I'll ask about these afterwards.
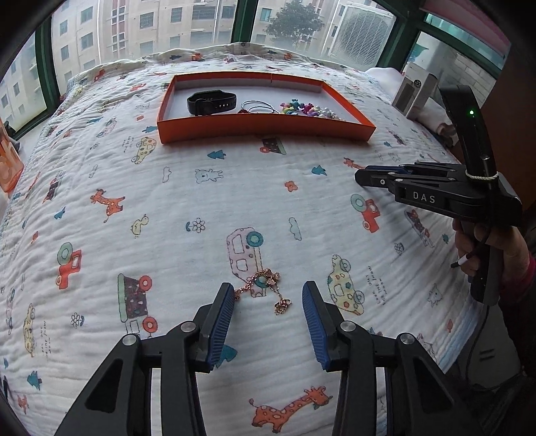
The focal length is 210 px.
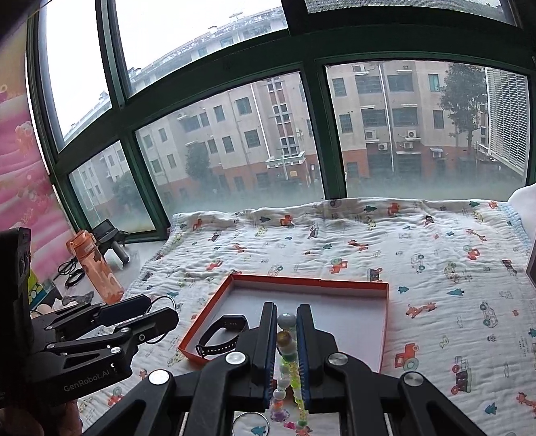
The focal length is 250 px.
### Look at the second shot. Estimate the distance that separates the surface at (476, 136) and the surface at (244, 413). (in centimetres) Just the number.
75

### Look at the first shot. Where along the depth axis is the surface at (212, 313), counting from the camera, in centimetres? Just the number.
8

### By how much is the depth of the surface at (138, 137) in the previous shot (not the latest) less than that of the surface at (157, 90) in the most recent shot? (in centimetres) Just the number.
39

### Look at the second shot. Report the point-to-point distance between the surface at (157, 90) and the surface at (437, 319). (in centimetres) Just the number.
83

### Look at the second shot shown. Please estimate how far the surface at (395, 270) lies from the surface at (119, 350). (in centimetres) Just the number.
43

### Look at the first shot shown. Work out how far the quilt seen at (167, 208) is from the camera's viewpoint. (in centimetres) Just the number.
16

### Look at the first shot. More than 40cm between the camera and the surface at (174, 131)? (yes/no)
no

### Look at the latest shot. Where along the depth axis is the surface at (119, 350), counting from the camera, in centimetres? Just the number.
11

